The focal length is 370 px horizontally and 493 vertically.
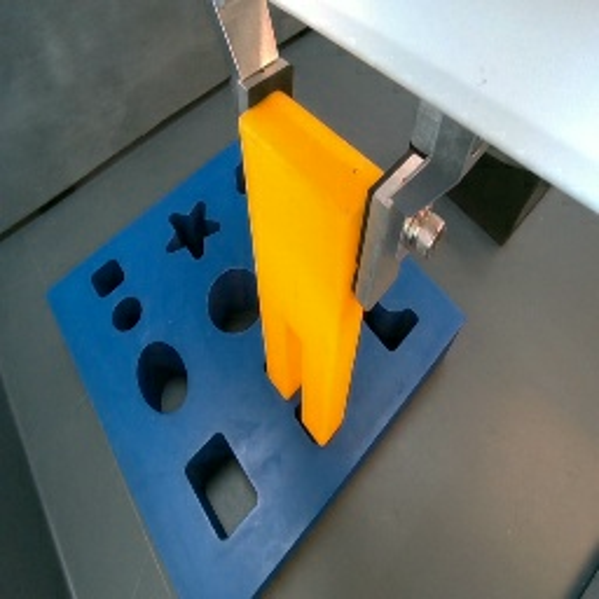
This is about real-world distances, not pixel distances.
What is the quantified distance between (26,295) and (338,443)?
0.311m

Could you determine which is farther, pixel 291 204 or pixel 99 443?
pixel 99 443

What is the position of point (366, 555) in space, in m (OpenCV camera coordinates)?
(0.051, 0.131, 0.250)

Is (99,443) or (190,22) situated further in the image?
(190,22)

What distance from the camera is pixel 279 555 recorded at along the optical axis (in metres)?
0.209

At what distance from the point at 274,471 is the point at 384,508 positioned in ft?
0.298

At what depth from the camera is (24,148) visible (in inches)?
14.49

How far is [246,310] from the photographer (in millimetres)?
325

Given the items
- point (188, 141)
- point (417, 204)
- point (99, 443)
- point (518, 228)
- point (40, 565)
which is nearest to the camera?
point (417, 204)

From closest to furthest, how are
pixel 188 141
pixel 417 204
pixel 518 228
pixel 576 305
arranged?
pixel 417 204
pixel 576 305
pixel 518 228
pixel 188 141

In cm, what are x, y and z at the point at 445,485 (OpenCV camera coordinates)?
(11.2, 10.1, 26.6)

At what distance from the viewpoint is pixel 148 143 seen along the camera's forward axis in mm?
418

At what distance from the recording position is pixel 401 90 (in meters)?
0.440

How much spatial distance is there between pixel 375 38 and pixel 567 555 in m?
0.293

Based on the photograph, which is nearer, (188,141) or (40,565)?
(40,565)

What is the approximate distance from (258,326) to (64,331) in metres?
0.146

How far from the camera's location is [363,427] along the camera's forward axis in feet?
0.773

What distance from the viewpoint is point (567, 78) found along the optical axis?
0.057 m

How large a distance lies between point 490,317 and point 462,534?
0.461 ft

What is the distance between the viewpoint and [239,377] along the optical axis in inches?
9.91

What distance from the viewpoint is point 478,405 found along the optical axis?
0.288 metres

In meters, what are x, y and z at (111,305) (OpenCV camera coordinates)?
(-0.138, 0.002, 0.278)

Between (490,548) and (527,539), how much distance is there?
0.027 meters
